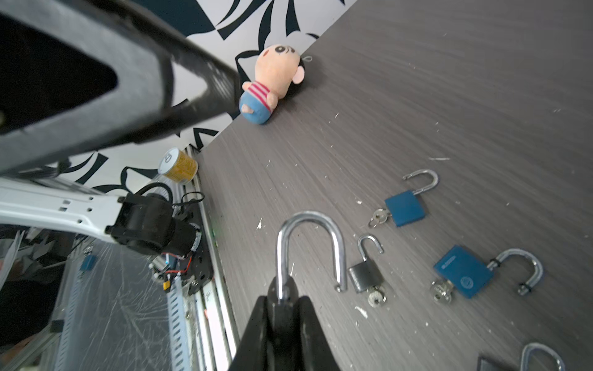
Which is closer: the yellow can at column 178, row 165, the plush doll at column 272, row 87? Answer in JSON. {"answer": "plush doll"}
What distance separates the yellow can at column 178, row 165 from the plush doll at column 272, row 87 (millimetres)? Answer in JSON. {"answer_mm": 293}
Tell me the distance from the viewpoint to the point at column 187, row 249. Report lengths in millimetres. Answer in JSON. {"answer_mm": 408}
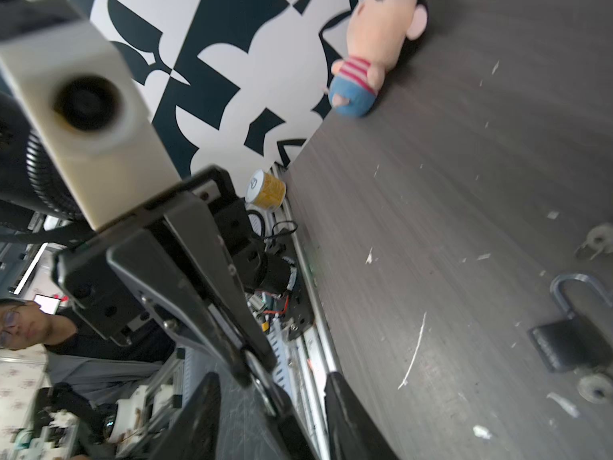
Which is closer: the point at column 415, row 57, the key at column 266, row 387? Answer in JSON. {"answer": "key at column 266, row 387"}
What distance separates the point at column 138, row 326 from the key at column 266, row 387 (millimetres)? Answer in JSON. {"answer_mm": 111}
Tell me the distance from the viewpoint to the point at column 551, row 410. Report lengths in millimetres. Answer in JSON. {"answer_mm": 216}
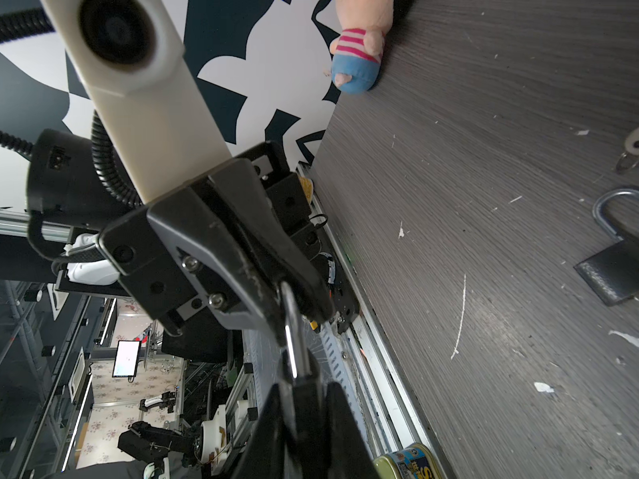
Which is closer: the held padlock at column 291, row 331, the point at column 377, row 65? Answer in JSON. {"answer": "held padlock at column 291, row 331"}
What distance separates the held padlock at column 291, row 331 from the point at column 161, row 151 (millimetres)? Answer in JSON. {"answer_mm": 97}
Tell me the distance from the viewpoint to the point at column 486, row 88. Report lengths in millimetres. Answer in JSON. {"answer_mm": 277}
